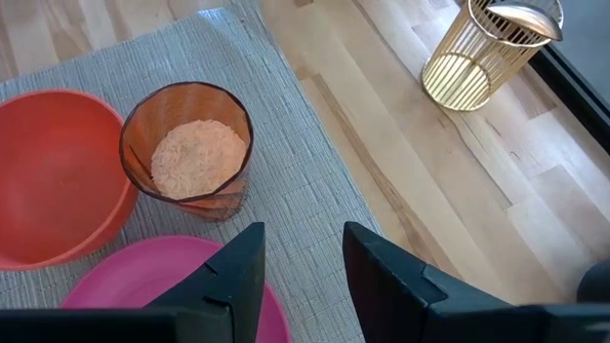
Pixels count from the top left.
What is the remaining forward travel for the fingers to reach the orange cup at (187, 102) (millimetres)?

Around 157 millimetres to go.

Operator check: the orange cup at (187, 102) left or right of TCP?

From what I can see, left.

